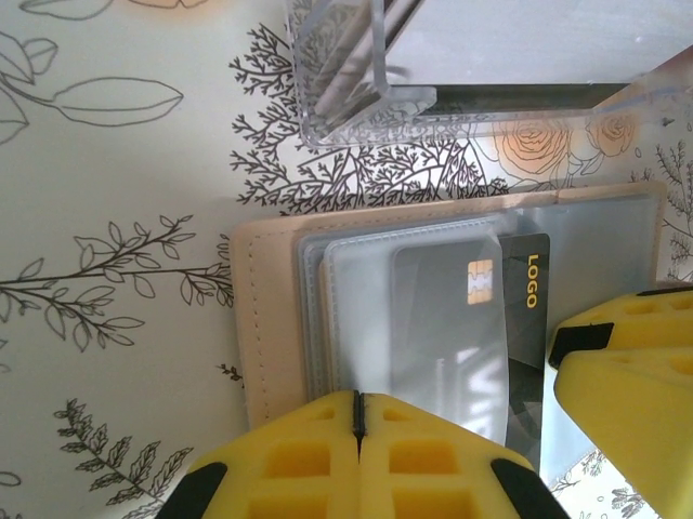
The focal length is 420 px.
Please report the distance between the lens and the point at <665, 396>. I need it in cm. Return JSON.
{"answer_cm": 9.1}
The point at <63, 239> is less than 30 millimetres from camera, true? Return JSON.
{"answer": false}
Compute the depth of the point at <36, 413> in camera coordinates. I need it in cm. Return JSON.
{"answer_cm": 7.5}
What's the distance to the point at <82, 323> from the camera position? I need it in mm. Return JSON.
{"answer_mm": 77}
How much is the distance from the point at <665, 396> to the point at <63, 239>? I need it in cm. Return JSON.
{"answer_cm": 12.5}
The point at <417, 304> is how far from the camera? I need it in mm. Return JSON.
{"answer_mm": 101}
